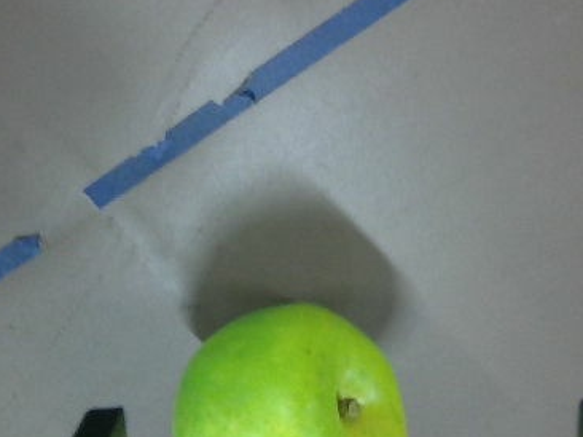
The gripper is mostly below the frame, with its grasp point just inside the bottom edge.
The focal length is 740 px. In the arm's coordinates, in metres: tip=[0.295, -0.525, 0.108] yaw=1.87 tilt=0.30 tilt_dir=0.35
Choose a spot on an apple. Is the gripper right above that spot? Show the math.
Apple: pixel (287, 415)
Spot straight below the gripper: (319, 184)
Gap right in the image ≈ -0.014 m
Gap up in the image ≈ -0.053 m
Image right, in the arm's axes = (cos(yaw), sin(yaw)) = (cos(1.87), sin(1.87)) = (-0.295, 0.956)
Image up, in the arm's axes = (-sin(yaw), cos(yaw)) = (-0.956, -0.295)
Move = gap right × image right + gap up × image up = -0.014 × (-0.295, 0.956) + (-0.053) × (-0.956, -0.295) = (0.055, 0.002) m
New position = tip + move = (0.295, -0.525) + (0.055, 0.002) = (0.350, -0.523) m
Length of the move = √(0.055² + 0.002²) = 0.055 m
Lined up (within 0.02 m)? 0.055 ≥ 0.02, so no
